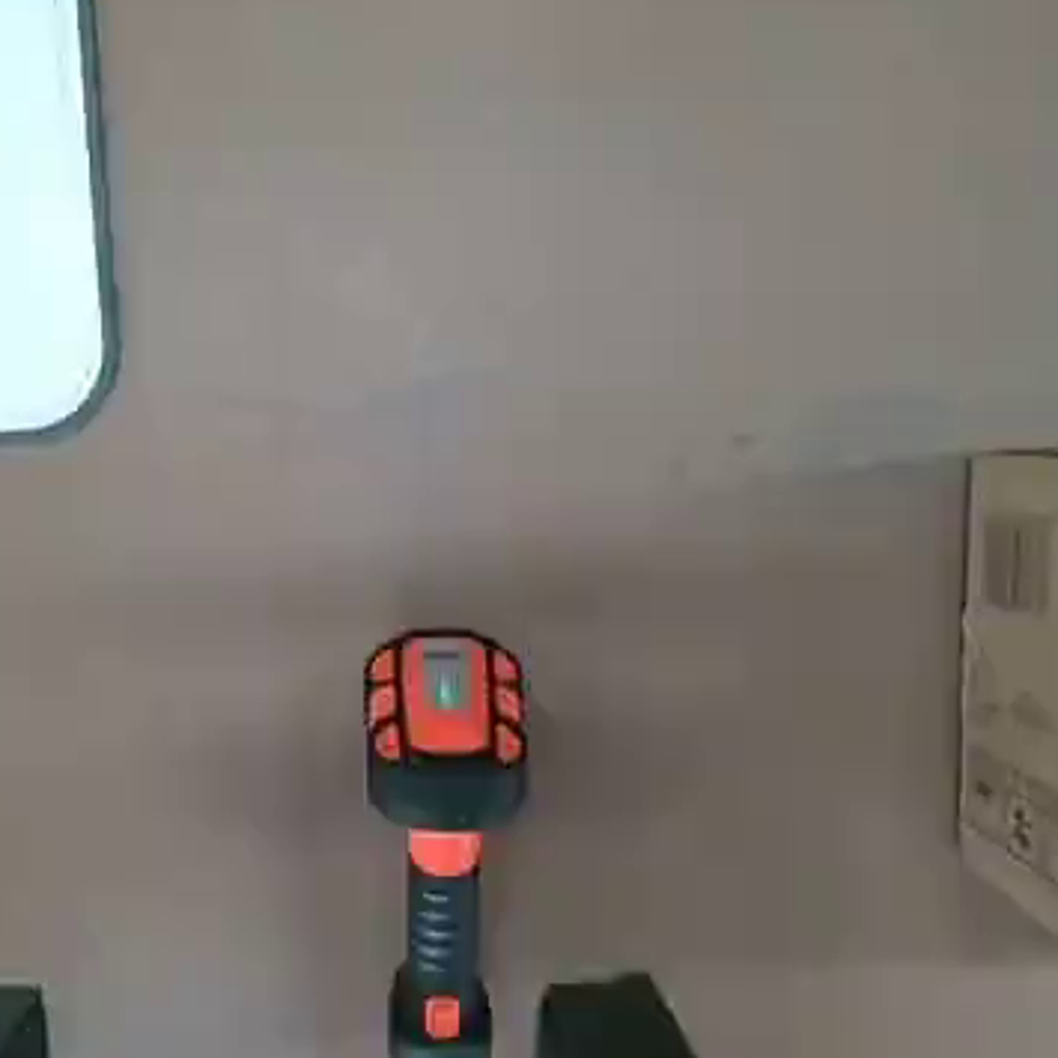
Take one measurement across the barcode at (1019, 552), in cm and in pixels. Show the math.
Real span ≈ 4.2 cm
Endpoints: (1019, 514), (1019, 612)
Span in the image = 612 − 514 = 98 px
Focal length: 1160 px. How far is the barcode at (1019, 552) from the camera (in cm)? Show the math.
Depth = focal length × real span ÷ span in the image = 1160 × 4.2 ÷ 98 = 49.7 cm
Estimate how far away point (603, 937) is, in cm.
58.2
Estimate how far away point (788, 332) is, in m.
0.526
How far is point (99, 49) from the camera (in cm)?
50.8
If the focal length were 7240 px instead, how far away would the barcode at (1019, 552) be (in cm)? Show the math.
Depth = focal length × real span ÷ span in the image = 7240 × 4.2 ÷ 98 = 310.3 cm
